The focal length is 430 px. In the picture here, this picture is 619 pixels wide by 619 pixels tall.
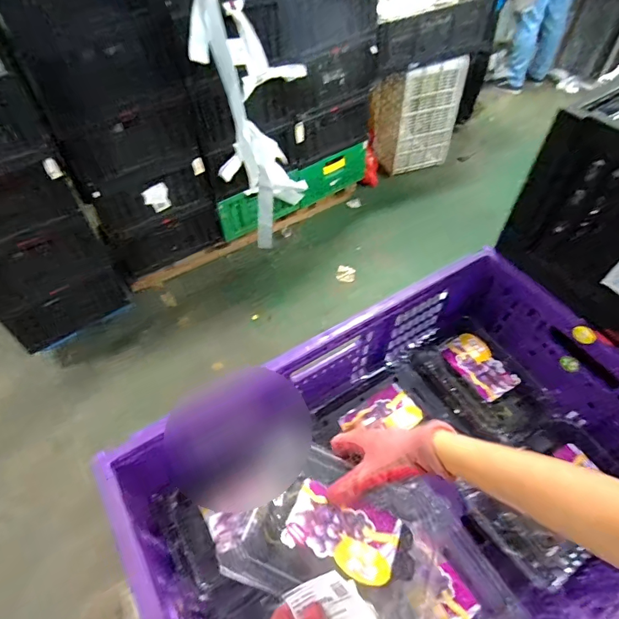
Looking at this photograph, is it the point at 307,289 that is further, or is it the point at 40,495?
the point at 307,289

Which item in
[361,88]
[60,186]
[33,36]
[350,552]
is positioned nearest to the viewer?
[350,552]

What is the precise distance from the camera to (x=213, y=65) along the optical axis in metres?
1.33

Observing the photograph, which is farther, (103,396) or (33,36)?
(103,396)

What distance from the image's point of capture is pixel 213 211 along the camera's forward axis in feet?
5.81

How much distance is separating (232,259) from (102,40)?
3.258 ft

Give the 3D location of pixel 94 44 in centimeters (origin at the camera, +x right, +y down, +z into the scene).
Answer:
(-58.9, -72.7, 117.5)

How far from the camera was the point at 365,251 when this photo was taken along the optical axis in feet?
7.41

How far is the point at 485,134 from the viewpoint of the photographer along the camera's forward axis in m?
2.31

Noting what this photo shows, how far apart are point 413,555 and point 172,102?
1.41 m

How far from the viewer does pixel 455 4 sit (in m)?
1.87

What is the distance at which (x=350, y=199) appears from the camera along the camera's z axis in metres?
2.25

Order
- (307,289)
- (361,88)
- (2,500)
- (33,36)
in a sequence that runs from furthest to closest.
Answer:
(307,289) > (361,88) > (2,500) > (33,36)

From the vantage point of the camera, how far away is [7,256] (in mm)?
1298

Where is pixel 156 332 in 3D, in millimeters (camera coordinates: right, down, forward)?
(-633, 97, 1766)

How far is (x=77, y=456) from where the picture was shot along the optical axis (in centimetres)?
163.7

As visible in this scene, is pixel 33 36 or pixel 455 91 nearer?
pixel 33 36

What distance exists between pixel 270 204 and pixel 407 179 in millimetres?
1002

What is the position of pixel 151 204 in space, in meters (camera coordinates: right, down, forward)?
(-0.583, -0.386, 1.574)

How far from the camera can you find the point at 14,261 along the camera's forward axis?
4.325ft

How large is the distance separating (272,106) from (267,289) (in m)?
0.87

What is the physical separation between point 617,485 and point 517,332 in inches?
14.13

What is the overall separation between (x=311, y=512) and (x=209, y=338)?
1.59 metres
